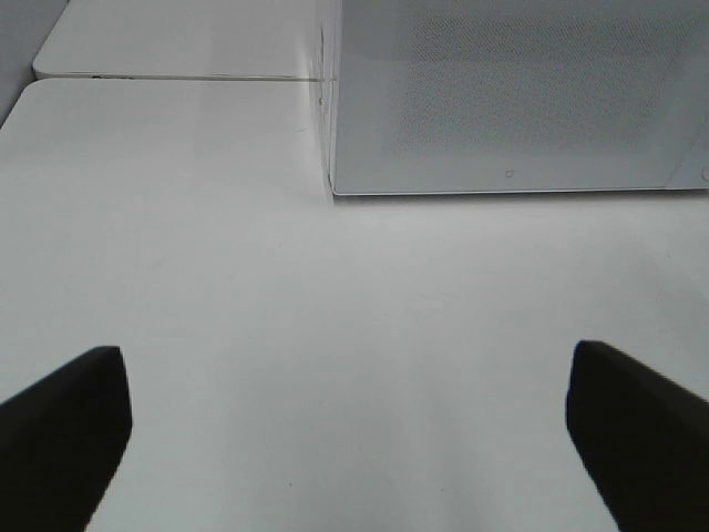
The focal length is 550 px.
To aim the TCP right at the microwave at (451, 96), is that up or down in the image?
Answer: up
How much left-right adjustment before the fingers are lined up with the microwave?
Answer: right: 88 millimetres
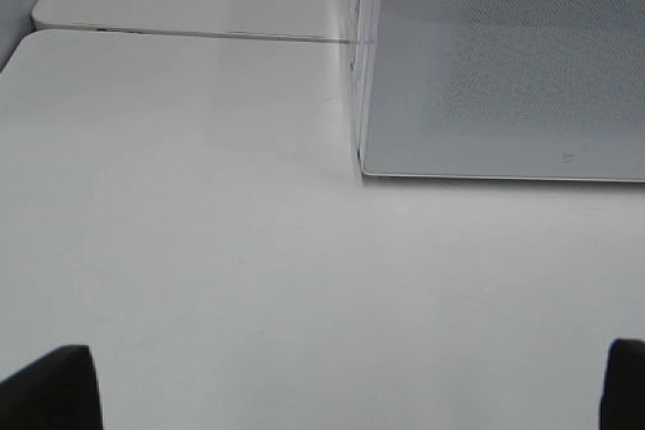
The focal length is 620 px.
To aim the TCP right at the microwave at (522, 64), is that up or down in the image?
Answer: up
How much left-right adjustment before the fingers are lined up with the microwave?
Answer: right: 128 millimetres
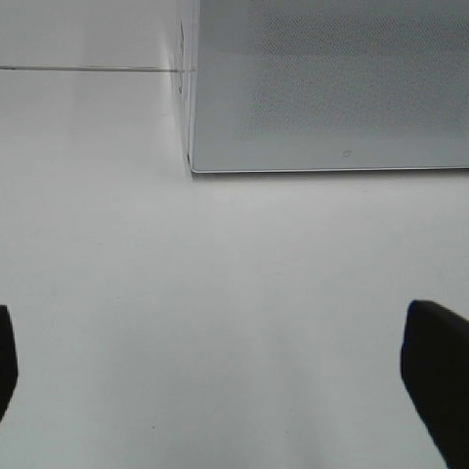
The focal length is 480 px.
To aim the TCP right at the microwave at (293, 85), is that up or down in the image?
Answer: up
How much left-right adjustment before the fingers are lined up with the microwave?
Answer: right: 83 millimetres
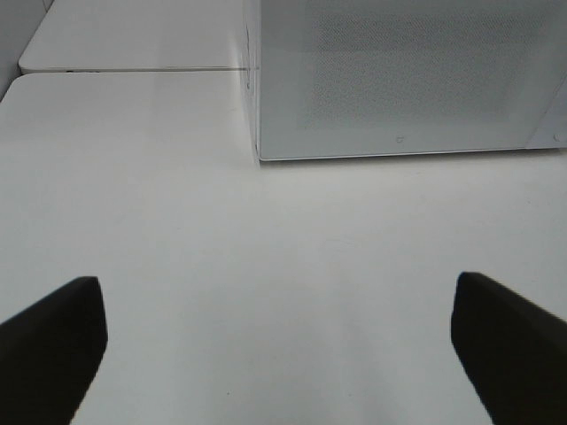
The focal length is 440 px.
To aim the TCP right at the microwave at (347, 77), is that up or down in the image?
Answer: up
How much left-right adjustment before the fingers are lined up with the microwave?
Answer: right: 74 millimetres
